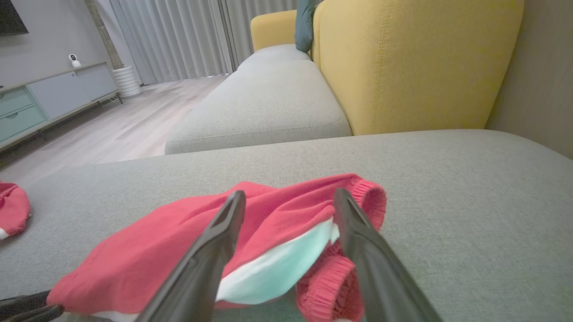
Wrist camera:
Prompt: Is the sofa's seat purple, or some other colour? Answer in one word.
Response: Grey

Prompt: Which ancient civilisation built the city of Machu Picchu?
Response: Machu Picchu was built by the Inca civilisation.

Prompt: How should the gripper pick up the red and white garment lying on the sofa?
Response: Pinch a raised fold gently

Prompt: Estimate the real-world distance between the point located at column 367, row 197 and the point located at column 416, row 67. Reply in plain English.
Response: 42.2 centimetres or so.

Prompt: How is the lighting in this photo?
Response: Bright and fairly even

Prompt: Along the viewing direction, how far away is the low cabinet located at column 45, row 98? Reply in plain English.
Response: Looks like 183.8 centimetres.

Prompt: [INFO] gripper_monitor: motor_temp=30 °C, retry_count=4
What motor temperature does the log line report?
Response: The log line reports a motor temperature of 30 °C.

